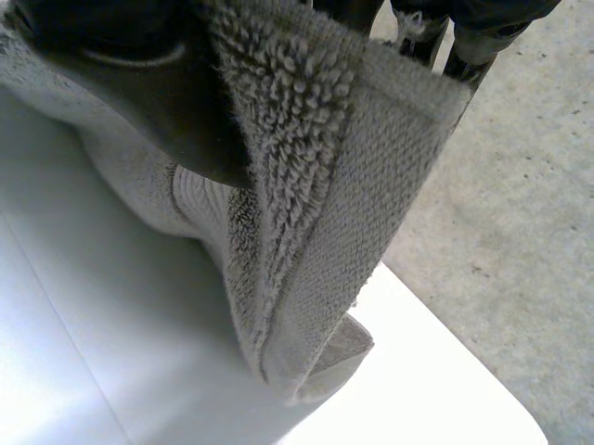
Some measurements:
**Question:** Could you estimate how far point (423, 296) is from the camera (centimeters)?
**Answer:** 64.4 cm from the camera.

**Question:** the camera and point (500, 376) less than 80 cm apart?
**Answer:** Yes

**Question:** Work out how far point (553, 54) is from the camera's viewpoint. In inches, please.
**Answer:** Point (553, 54) sits about 20.8 in away.

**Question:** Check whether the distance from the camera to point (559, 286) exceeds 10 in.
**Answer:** Yes

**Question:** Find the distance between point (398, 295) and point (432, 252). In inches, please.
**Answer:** Around 3.9 in, point to point.

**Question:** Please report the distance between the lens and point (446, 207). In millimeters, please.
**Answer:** The camera is 615 mm from point (446, 207).

